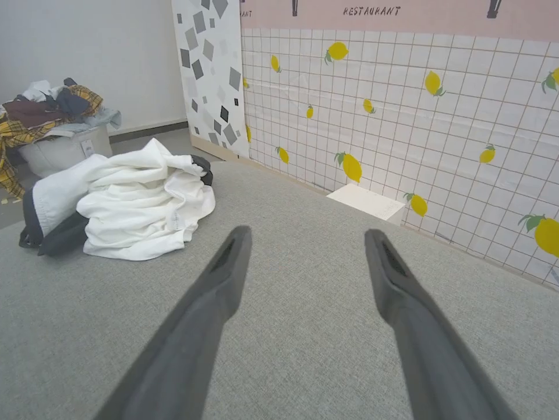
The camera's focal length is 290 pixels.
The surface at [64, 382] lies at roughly 23 centimeters from the camera.
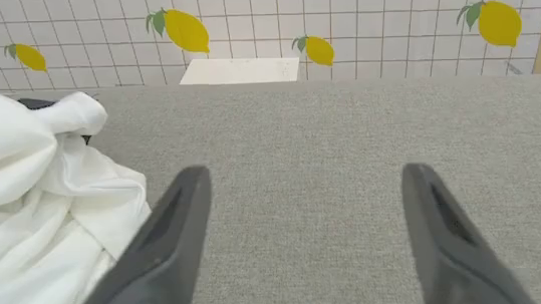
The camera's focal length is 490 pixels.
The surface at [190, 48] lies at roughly 100 centimeters from the camera.
